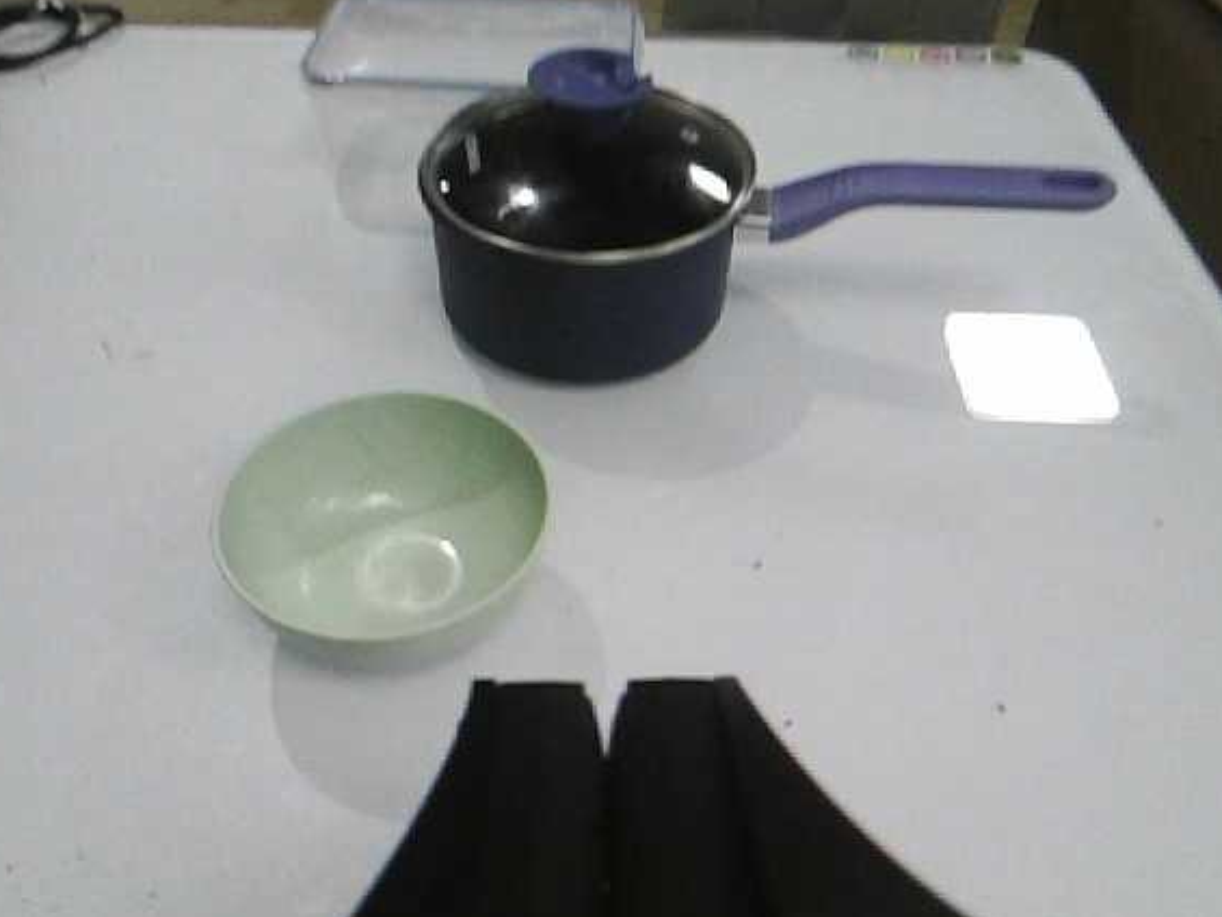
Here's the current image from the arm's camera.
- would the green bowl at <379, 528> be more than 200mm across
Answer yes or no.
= no
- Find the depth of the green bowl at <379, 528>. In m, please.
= 0.495
